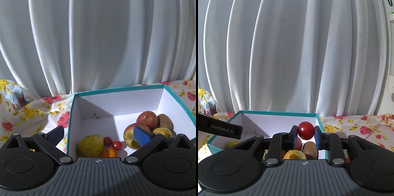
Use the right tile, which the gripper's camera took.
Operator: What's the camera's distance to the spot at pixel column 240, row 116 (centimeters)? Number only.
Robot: 39
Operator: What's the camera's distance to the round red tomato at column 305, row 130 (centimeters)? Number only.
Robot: 13
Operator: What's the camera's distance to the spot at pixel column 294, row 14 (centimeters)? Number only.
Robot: 42
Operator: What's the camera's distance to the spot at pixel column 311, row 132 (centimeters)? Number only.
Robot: 13
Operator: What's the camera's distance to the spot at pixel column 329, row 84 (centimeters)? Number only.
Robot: 52
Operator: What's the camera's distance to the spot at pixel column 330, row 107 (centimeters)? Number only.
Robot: 56
